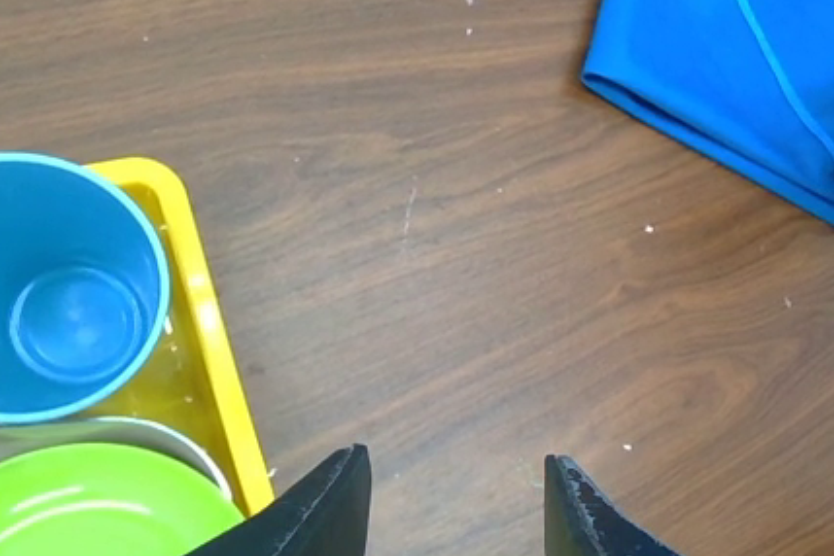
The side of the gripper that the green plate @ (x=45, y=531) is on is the left.
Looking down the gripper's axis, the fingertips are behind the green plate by 0.064 meters.
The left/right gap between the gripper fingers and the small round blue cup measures 0.206 meters to the left.
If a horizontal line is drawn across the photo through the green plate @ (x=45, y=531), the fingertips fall above it.
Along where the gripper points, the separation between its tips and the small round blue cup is 0.166 meters.
